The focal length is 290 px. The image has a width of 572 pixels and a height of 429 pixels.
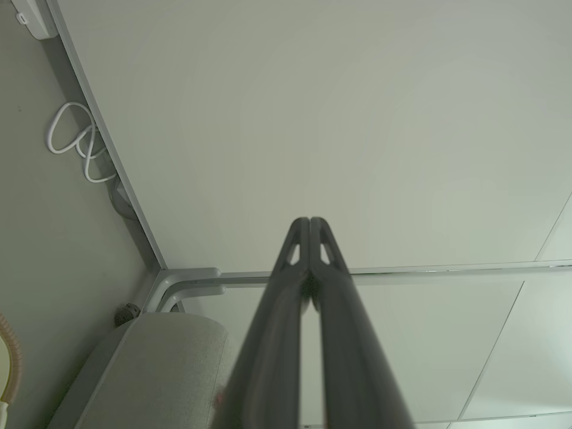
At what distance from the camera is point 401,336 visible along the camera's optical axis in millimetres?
1071

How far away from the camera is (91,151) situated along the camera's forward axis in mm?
741

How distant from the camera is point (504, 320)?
977 mm

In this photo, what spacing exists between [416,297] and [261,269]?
52.5 cm

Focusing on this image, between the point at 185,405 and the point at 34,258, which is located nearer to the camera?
the point at 185,405

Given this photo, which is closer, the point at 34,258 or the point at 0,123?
the point at 0,123

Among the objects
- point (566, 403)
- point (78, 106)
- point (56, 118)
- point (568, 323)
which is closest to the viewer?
point (56, 118)

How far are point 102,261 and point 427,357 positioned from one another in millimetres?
1186

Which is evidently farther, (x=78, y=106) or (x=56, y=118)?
(x=78, y=106)

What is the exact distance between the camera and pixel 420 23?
520mm

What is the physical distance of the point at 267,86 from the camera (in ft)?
2.016

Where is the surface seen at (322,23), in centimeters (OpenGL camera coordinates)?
(6.9, 36.7, -53.9)

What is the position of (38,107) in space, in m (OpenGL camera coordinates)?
(-0.498, 0.216, -0.615)

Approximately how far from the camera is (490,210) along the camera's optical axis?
744 millimetres

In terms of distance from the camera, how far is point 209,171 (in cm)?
74.6

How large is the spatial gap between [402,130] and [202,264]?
69.9 cm

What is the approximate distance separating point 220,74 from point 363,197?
445 mm

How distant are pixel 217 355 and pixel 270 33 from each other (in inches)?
26.52

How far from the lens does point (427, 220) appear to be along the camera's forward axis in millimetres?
780

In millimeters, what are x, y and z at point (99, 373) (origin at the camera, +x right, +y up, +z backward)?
(-369, -316, -612)

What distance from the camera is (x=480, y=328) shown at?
1010 millimetres

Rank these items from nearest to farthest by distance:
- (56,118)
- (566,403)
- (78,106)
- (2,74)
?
(2,74), (56,118), (78,106), (566,403)

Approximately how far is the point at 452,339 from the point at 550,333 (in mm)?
379
